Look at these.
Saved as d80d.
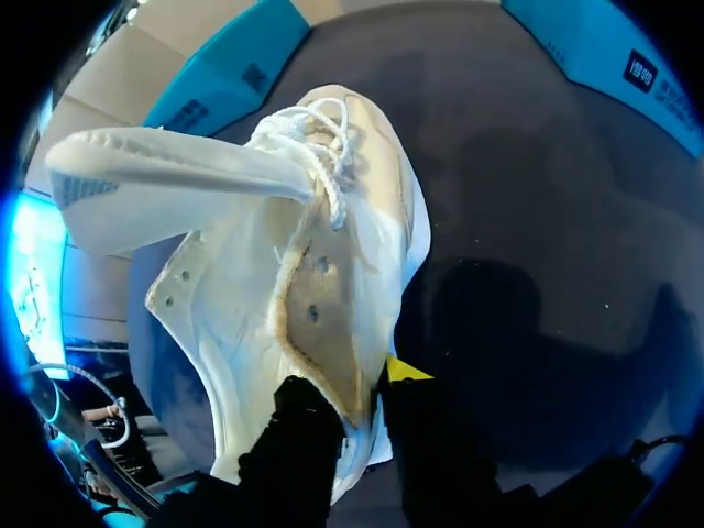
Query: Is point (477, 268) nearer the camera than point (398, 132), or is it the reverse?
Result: Point (477, 268).
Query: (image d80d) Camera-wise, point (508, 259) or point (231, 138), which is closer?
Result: Point (508, 259).
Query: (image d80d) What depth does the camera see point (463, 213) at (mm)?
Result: 145 millimeters.
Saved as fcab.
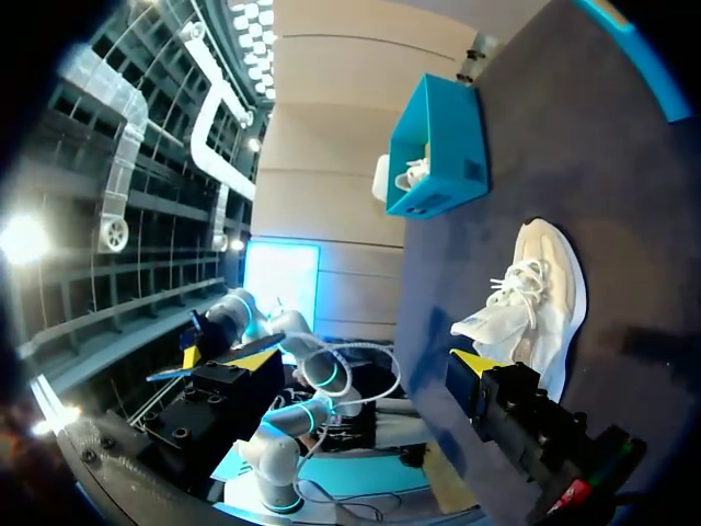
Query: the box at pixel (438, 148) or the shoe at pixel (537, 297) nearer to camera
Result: The shoe.
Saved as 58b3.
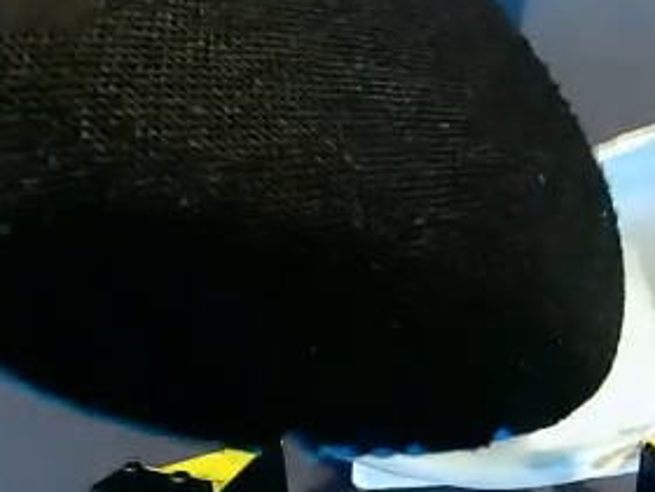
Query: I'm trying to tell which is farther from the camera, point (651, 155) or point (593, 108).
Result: Point (593, 108).
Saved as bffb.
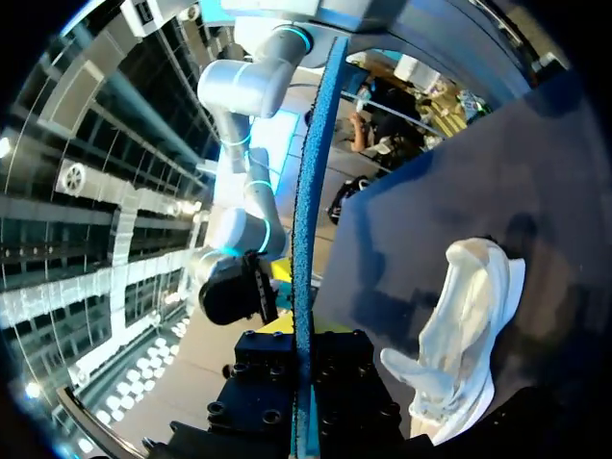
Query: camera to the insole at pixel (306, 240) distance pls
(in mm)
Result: 72 millimeters.
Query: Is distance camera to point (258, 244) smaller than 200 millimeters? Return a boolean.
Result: False
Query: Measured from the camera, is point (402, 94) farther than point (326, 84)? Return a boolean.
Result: True
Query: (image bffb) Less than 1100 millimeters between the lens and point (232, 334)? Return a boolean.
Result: False
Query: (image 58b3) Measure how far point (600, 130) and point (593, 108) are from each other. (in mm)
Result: 15 millimeters.
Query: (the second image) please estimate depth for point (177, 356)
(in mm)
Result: 3990 millimeters.
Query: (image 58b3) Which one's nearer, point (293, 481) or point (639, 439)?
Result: Point (639, 439).
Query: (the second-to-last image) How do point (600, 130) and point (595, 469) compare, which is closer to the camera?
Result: Point (595, 469).
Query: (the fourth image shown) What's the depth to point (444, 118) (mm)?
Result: 1327 millimeters.
